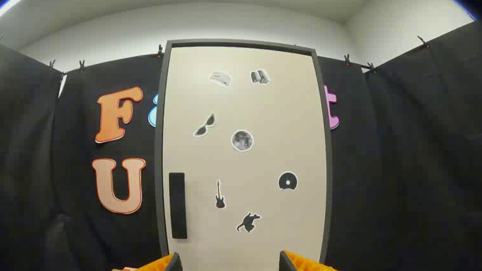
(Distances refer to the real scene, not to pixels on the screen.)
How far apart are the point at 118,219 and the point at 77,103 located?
29.16 inches

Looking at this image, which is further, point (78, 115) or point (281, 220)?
point (78, 115)

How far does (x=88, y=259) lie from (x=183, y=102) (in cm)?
105.4

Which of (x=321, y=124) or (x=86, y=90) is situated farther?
(x=86, y=90)

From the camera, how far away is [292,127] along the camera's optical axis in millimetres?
421

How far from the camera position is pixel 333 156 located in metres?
0.974

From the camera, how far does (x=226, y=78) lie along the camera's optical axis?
429 mm

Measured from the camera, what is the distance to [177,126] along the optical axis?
1.301ft

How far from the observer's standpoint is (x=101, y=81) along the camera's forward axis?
0.912 meters

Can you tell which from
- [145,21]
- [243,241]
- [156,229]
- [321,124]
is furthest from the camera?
[145,21]

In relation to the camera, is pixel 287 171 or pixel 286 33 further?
pixel 286 33

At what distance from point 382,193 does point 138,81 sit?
1437mm

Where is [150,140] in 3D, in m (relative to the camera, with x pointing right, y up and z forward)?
(-0.401, -0.010, 0.871)

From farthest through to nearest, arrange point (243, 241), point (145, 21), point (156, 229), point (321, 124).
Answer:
point (145, 21), point (156, 229), point (321, 124), point (243, 241)

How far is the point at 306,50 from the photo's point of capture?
1.553 feet

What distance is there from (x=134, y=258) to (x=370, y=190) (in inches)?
51.02

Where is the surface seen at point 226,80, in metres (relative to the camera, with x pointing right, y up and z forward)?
(-0.028, 0.133, 0.428)

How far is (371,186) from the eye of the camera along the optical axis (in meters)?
0.947

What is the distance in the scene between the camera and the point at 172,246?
34.3 centimetres

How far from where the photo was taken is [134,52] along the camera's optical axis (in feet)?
3.458

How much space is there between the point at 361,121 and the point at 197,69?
95.9 cm

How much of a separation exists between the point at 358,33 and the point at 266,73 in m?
1.524

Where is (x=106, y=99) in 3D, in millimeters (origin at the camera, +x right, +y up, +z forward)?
(-669, 241, 894)
